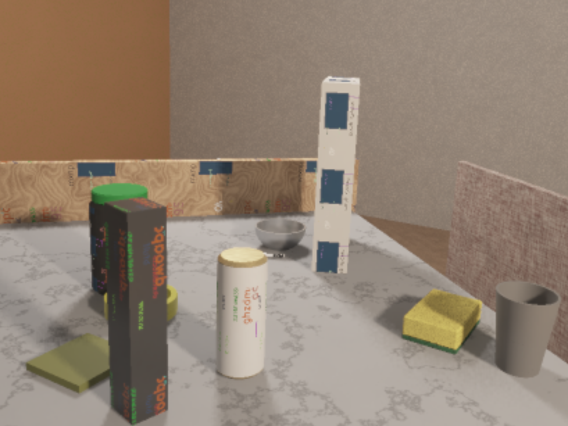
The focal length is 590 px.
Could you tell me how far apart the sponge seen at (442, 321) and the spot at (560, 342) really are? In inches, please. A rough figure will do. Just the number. 20
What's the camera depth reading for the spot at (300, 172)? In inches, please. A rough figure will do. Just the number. 50
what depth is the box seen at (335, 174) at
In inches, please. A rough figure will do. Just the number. 36
